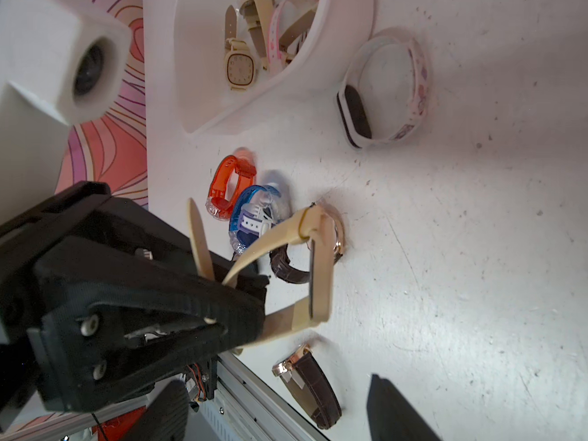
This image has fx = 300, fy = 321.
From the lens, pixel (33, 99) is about 0.089 meters away.
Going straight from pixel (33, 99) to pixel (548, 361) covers 0.248 meters.
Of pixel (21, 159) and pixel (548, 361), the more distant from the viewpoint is pixel (548, 361).
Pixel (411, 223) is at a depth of 0.213 meters.
